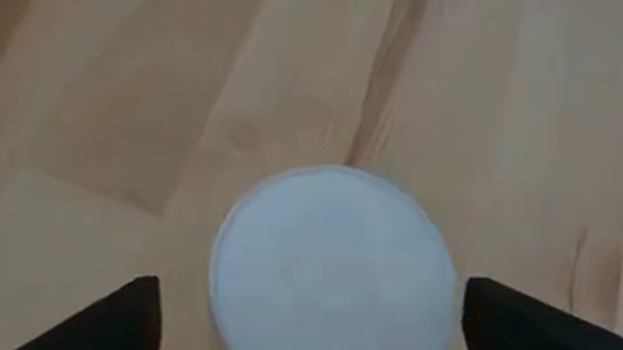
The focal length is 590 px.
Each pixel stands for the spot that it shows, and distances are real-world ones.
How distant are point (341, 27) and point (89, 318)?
0.510ft

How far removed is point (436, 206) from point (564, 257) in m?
0.043

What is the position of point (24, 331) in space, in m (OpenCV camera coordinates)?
(-0.078, 0.042, 0.151)

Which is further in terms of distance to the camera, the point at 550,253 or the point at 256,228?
the point at 550,253

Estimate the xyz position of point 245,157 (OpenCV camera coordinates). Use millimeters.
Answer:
(-21, -5, 184)

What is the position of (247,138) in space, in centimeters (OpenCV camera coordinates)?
(-2.1, -1.2, 18.7)

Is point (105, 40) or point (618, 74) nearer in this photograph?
point (105, 40)

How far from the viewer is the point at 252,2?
21.0 cm

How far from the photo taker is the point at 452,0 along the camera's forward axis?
22.5cm

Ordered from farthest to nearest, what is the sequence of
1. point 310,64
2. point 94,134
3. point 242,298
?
point 310,64 > point 94,134 > point 242,298

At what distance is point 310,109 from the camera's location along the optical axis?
195mm

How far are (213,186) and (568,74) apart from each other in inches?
5.30

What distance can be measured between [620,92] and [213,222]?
15.3 cm

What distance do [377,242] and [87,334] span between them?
0.173 feet

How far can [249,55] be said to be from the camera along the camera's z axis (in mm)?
201

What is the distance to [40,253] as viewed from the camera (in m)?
0.160

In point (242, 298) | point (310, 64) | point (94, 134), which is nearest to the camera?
point (242, 298)

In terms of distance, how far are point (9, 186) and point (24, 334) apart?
0.147 ft

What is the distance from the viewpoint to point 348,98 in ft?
0.654

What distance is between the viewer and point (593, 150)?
20.6cm

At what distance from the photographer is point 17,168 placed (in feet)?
0.558

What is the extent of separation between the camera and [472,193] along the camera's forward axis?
0.191 metres

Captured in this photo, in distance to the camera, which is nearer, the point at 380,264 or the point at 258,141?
the point at 380,264
